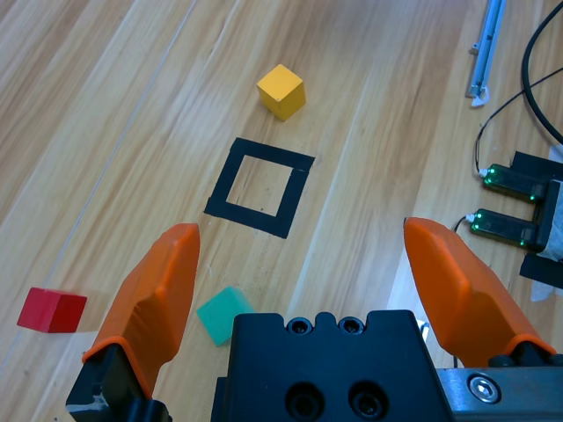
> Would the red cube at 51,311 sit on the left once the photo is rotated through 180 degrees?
no
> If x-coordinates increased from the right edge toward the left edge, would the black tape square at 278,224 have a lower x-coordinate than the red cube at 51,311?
yes
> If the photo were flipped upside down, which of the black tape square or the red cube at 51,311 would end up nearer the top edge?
the red cube
